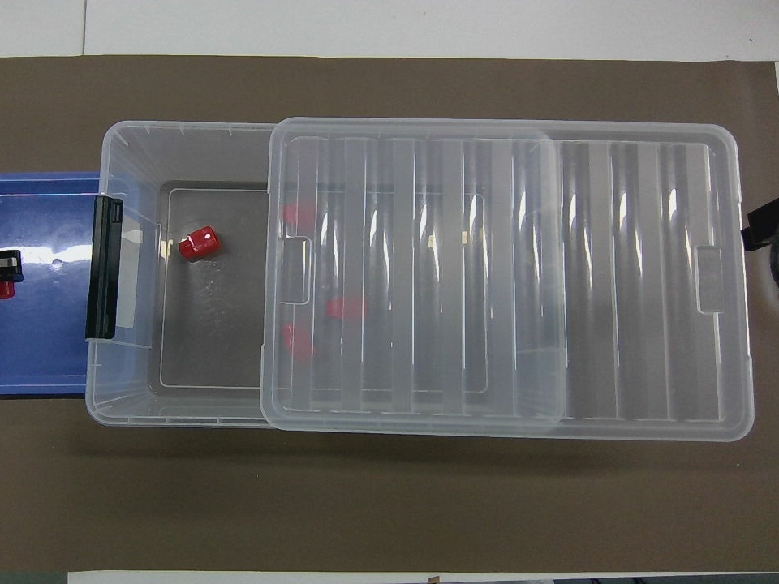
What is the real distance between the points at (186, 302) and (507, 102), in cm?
59.9
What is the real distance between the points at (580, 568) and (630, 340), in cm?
36.0
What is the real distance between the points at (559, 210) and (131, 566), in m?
0.773
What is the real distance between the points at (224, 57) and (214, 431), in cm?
58.8
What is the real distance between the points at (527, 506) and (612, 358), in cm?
28.7
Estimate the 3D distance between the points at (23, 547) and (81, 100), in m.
0.684
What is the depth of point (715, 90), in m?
0.888
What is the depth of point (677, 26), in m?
0.908
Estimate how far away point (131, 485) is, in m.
0.824
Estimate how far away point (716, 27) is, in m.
0.909
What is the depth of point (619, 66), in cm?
89.6
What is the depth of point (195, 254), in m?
0.836
